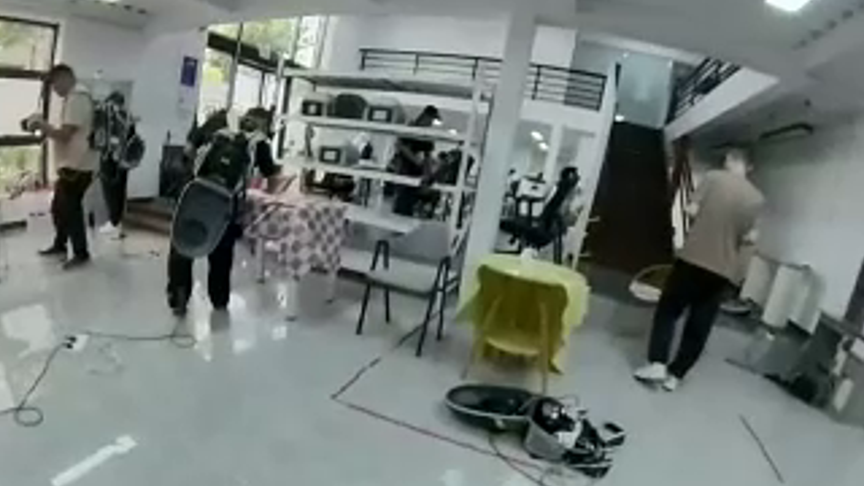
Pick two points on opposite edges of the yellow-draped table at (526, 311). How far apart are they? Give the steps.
True span ≈ 66.0 cm
Endpoints: (462, 293), (579, 326)
Apparent span = √((579 − 462)² + (326 − 293)²) = 122 px
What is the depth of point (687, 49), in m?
2.94
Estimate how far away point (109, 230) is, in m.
3.75
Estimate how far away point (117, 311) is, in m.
2.24
